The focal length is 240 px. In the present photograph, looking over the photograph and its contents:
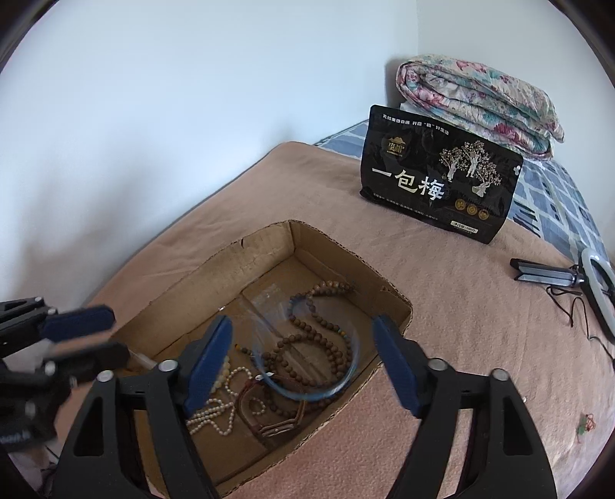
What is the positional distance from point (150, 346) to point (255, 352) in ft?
0.39

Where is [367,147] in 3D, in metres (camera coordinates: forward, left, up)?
(0.311, -0.095, 0.158)

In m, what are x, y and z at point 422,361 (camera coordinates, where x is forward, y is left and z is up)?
(0.075, -0.045, -0.040)

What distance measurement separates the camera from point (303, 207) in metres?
0.36

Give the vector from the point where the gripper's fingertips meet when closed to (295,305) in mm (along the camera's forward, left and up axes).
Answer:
(115, 9, -16)

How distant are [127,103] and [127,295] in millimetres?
286

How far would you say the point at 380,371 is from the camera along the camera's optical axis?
0.20m

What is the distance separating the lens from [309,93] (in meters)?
0.49

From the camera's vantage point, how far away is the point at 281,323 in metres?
0.23

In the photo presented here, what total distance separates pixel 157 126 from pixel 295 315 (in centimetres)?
34.6

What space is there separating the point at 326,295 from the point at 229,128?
356 millimetres

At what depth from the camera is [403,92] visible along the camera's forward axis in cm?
71.9

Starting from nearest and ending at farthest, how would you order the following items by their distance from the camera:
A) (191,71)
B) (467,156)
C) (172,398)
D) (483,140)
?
(172,398) < (483,140) < (467,156) < (191,71)

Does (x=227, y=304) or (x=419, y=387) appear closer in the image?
(x=419, y=387)

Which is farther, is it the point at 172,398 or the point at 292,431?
the point at 292,431

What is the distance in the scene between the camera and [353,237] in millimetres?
317

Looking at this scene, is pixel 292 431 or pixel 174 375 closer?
pixel 174 375

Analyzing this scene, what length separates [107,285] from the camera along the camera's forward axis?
0.29 meters

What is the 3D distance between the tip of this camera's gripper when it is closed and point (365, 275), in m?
0.10

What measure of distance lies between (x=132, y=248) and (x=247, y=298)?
0.26m

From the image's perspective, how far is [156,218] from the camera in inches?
13.94

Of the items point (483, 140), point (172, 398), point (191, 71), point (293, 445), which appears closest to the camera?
point (172, 398)

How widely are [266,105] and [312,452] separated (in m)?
0.56

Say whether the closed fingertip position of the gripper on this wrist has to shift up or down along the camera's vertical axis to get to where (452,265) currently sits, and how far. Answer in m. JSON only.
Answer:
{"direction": "up", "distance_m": 0.023}

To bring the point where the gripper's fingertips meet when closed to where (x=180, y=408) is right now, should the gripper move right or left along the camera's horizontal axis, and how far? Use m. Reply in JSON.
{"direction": "left", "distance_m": 0.040}

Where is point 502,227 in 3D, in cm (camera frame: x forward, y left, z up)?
(30.3, -35.1, 4.8)

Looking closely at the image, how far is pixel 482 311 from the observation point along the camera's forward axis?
0.722 feet
